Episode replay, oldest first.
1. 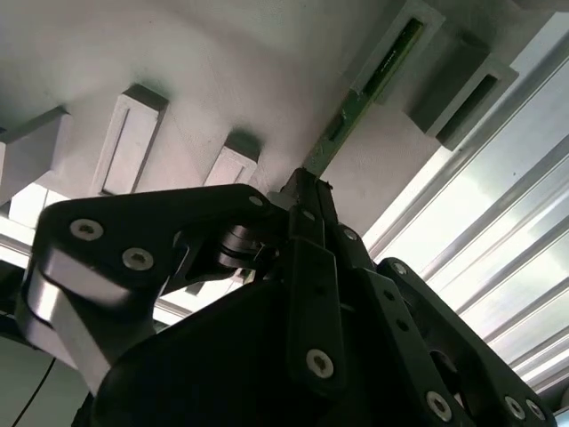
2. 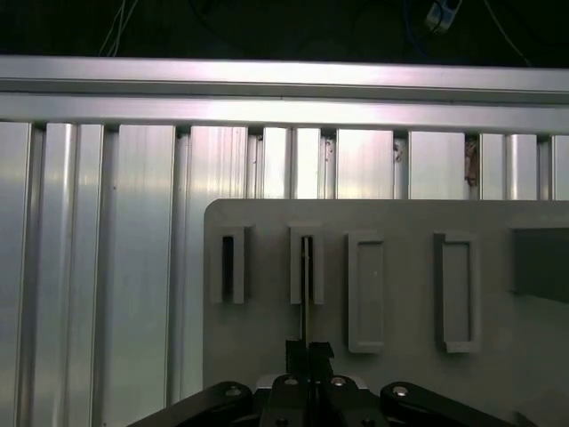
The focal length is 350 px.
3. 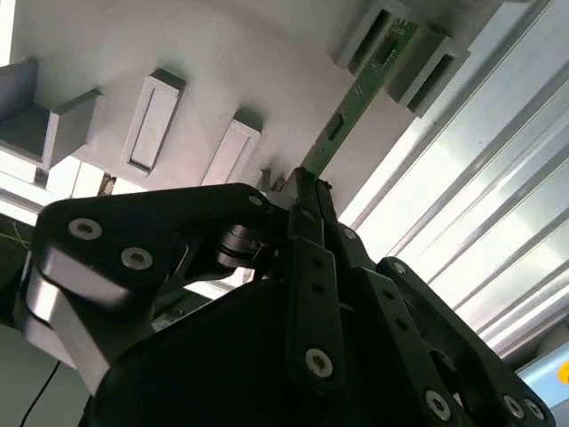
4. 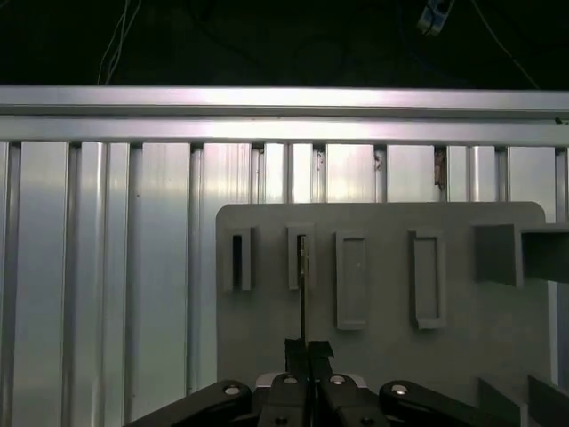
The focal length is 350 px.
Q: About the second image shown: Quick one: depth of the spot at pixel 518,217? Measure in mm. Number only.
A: 183
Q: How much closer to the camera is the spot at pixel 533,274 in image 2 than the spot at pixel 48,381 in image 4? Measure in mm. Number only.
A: 57
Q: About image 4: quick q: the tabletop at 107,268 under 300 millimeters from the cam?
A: yep
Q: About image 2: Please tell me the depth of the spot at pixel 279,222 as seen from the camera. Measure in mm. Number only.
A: 182
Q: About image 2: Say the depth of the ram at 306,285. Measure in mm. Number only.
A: 163
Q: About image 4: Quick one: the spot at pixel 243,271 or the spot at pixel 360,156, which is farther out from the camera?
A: spot at pixel 360,156
